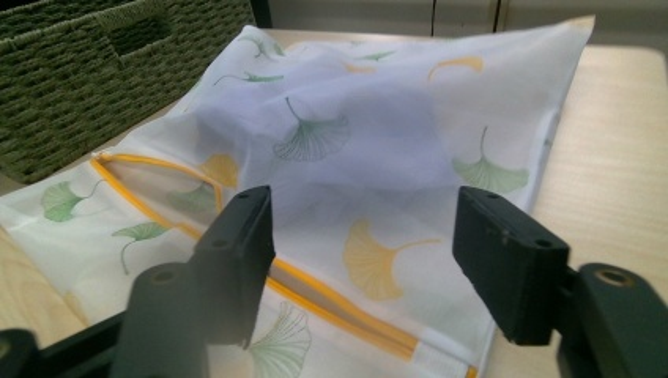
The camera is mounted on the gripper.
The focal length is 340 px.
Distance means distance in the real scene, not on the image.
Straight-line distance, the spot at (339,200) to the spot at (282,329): 0.093 meters.
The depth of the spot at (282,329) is 0.180 meters.
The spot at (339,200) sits 0.238 meters from the camera.
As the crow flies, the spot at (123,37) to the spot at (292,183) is 0.578 meters.
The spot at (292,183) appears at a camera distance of 0.246 meters.
